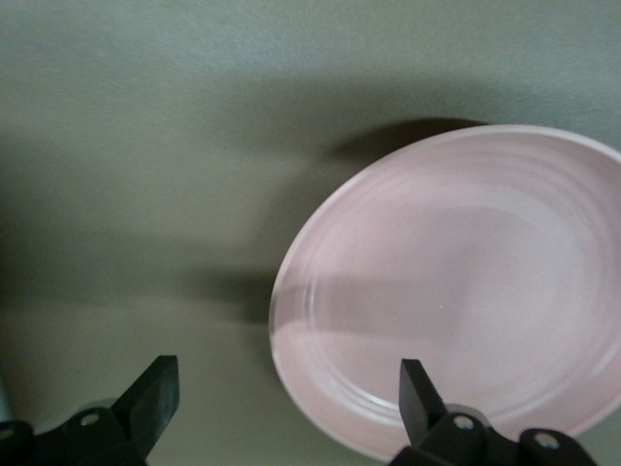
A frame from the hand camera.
Question: gripper-frame offset to the pale pink plate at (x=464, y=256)? In mm, please. Just the number. Use signs: + is right and down and forward.
Answer: 88, -49, 34

